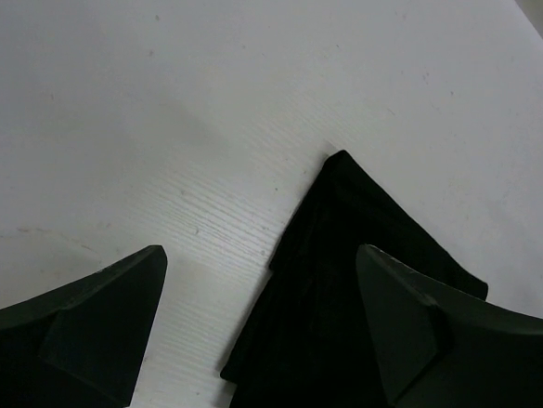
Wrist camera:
i need the depth for pixel (467, 20)
I need it in centimetres. Just the number. 40.2
what's the real distance pixel (231, 48) to pixel (216, 378)
I need it in centimetres. Just the number. 21.7
Does pixel (316, 176) lie farther from the camera than pixel (109, 46)? yes
